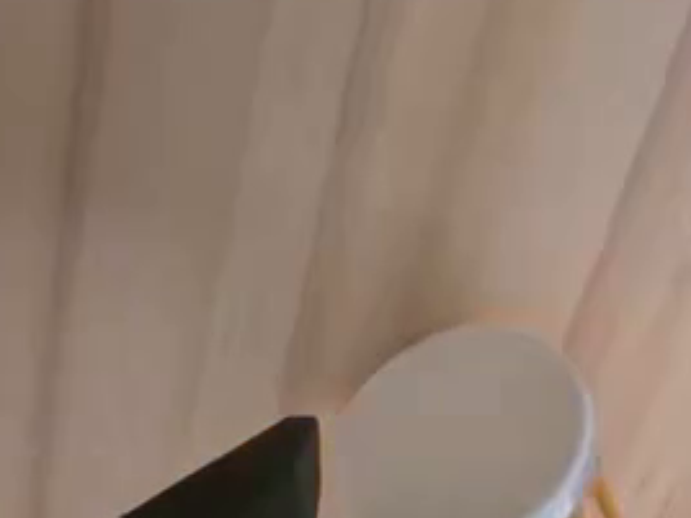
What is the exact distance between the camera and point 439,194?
0.451 ft

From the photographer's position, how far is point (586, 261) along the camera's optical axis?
154 mm

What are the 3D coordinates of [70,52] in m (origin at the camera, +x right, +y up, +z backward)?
(-0.034, 0.026, -0.112)

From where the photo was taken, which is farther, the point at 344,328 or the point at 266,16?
the point at 344,328

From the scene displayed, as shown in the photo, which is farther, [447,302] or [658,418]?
[658,418]

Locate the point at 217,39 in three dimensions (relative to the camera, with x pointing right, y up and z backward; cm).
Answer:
(-1.6, 2.9, -11.6)

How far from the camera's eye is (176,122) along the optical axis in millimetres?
120

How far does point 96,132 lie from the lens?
0.387ft

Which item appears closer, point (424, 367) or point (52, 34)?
point (52, 34)

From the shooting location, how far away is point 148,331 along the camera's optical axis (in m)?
0.134

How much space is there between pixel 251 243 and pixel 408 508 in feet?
0.154

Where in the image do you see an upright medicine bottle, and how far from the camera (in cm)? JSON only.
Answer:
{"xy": [483, 493], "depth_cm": 11.9}

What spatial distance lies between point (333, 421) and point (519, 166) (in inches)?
2.24

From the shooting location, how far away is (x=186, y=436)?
14.6cm

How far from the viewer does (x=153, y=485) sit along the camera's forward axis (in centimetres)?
14.9

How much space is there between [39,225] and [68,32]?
27 mm

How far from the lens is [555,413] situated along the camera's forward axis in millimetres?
123

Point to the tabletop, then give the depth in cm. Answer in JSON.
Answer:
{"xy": [24, 148], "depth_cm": 11.6}
